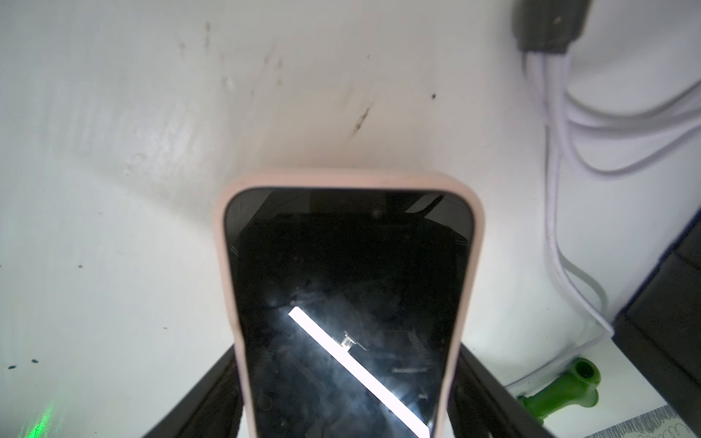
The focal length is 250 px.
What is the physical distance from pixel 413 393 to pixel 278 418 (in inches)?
1.90

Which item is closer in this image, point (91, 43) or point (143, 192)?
point (91, 43)

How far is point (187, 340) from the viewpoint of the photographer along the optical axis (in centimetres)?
13.2

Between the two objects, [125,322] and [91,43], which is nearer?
[91,43]

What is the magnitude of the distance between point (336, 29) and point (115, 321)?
0.492ft

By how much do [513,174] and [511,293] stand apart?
8.8 centimetres

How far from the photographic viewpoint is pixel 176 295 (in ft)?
0.369

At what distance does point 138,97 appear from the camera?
0.224 feet

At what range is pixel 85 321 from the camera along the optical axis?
0.112 m

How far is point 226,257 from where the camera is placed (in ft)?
0.228

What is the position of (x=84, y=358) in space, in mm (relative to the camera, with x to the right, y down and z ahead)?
(-136, 71, 127)

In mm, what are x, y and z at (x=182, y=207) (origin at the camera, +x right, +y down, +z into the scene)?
(-60, -2, 89)

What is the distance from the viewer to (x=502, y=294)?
153 millimetres

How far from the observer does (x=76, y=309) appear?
0.354 ft

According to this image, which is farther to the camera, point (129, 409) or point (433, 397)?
point (129, 409)

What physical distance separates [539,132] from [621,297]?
0.181m

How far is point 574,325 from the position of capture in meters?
0.195
